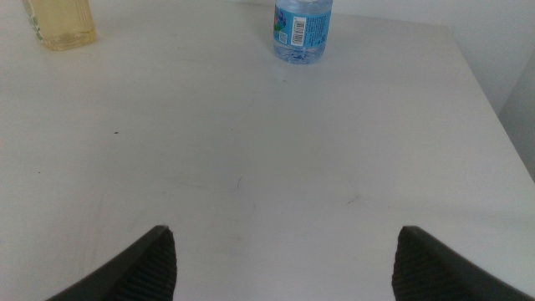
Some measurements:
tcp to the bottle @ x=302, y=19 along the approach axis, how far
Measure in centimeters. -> 36.0 centimeters.
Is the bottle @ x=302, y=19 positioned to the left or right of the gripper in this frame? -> Right.
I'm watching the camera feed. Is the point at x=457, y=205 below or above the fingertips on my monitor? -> Above.
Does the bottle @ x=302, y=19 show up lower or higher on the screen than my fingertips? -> Higher.
